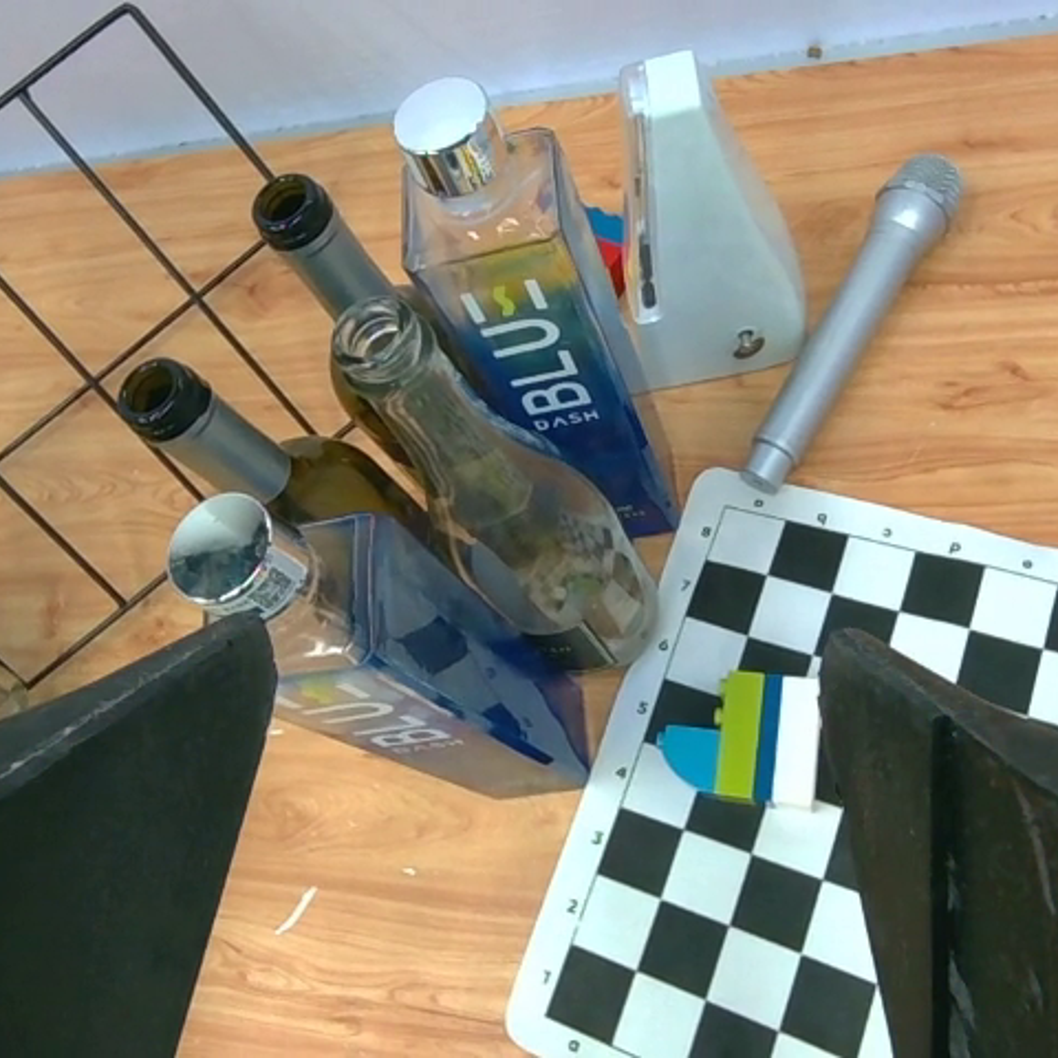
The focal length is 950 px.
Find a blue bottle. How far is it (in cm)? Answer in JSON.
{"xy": [415, 677], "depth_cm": 32.2}
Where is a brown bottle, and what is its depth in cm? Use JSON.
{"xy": [311, 479], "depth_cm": 38.1}
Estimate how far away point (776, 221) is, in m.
0.540
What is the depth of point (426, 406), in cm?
31.8
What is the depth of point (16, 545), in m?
0.694
